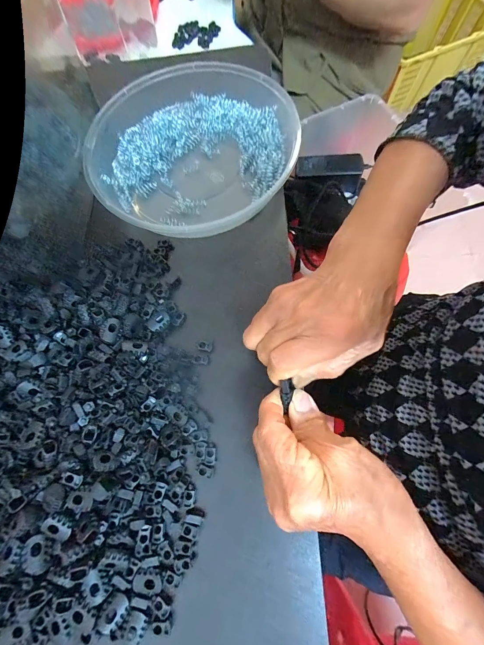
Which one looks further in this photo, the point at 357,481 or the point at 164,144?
the point at 164,144

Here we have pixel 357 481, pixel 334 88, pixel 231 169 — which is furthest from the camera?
pixel 334 88

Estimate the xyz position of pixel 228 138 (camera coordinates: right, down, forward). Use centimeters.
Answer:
(-1.6, -22.4, 33.7)

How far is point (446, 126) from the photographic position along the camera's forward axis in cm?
22.6

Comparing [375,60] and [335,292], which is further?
[375,60]

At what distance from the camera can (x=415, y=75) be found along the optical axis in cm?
112.2

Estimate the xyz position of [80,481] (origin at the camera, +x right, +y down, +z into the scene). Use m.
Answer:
(-0.123, 0.121, 0.212)

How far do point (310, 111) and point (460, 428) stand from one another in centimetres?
69.6

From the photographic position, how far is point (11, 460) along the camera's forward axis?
22.9 cm

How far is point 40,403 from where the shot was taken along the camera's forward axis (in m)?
0.227

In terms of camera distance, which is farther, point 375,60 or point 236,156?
point 375,60

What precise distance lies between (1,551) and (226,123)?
45.7 cm

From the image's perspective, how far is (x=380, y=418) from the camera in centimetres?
28.6

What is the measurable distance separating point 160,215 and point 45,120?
195 millimetres

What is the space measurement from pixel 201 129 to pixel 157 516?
0.411 m

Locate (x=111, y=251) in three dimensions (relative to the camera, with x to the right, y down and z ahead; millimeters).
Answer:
(-139, -76, 297)

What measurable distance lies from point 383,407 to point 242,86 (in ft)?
1.325

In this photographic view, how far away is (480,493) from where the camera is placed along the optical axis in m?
0.200

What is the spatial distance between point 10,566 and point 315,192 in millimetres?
621

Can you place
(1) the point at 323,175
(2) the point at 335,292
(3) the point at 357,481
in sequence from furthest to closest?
(1) the point at 323,175
(2) the point at 335,292
(3) the point at 357,481

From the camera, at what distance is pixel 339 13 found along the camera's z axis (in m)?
0.524

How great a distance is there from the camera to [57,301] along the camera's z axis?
0.864ft

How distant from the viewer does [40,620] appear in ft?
0.651
